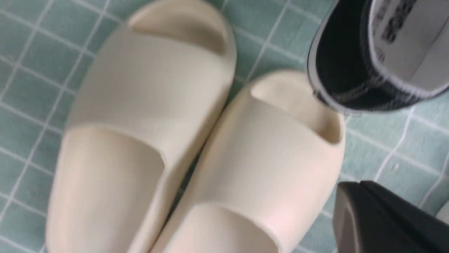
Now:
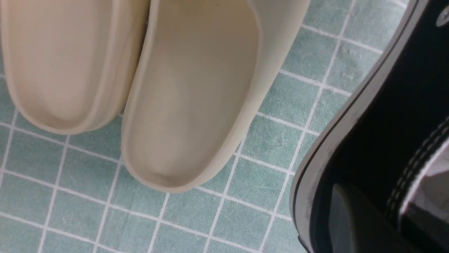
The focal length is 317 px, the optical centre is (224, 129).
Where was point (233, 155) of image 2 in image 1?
out of view
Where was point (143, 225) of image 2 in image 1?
out of view
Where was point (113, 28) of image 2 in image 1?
[147, 220]
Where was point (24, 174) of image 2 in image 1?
out of view
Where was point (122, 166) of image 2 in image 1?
out of view
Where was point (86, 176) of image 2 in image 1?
out of view
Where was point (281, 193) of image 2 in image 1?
out of view
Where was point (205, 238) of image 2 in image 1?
out of view
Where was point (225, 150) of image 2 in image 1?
out of view
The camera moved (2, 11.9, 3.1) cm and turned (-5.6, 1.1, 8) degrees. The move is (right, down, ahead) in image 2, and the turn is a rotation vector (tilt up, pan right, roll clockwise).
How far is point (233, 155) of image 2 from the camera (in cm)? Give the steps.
Match in image 1: out of view, so can't triangulate
Depth by eye ≈ 28.3 cm
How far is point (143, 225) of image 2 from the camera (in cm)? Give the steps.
Match in image 1: out of view, so can't triangulate
Depth by eye ≈ 29.4 cm
